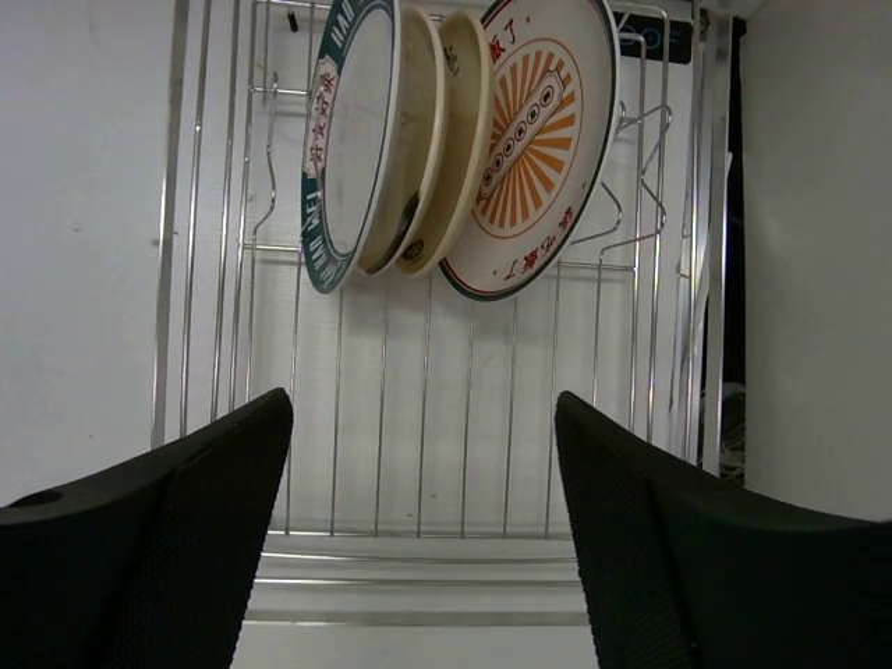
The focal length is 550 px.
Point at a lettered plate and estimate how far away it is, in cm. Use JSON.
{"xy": [555, 48], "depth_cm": 29.4}
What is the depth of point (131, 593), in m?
0.074
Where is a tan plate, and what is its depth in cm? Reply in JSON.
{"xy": [471, 94], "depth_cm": 27.0}
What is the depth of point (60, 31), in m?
0.384
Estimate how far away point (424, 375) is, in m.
0.400
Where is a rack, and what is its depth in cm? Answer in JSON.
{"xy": [425, 389], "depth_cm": 39.9}
